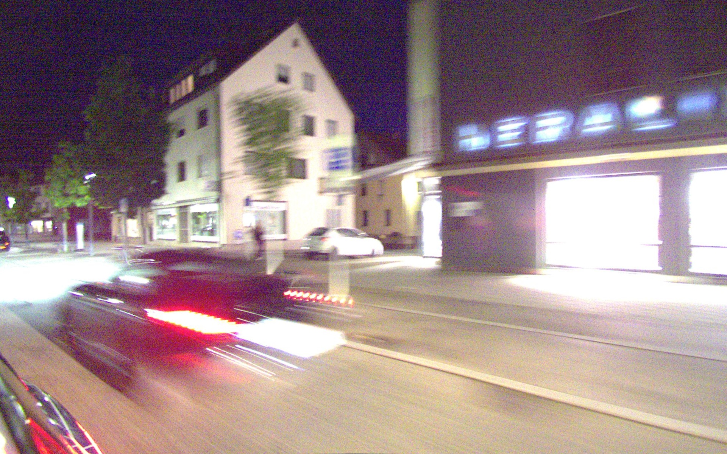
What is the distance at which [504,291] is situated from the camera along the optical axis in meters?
7.90

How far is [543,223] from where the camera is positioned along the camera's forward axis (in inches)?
394

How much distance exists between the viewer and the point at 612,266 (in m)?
9.80

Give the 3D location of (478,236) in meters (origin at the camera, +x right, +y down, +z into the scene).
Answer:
(3.48, 0.30, 10.93)

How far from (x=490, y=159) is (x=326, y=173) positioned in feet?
18.2

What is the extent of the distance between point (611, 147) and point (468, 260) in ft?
14.6

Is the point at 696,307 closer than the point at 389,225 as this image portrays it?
Yes

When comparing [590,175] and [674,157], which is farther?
[590,175]

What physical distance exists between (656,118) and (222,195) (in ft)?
62.8

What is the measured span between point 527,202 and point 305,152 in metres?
6.34

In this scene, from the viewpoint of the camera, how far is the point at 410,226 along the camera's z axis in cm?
3332

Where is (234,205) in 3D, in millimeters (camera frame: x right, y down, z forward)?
(-7019, -1147, 21589)

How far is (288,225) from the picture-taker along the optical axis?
24185 millimetres

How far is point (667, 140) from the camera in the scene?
7992 mm

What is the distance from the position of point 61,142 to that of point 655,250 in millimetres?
30571

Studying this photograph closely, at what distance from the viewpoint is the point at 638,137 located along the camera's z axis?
8764 millimetres

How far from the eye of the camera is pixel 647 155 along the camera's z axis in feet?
26.7

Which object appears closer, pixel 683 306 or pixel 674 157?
pixel 683 306

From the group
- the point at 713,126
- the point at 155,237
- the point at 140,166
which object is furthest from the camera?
the point at 155,237

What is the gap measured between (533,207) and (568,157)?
62.8 inches

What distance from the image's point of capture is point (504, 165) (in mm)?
9905

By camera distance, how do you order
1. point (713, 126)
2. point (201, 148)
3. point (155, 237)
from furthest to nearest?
point (155, 237) → point (201, 148) → point (713, 126)

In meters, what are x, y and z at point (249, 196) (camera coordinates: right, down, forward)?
(-6.36, -1.70, 22.25)
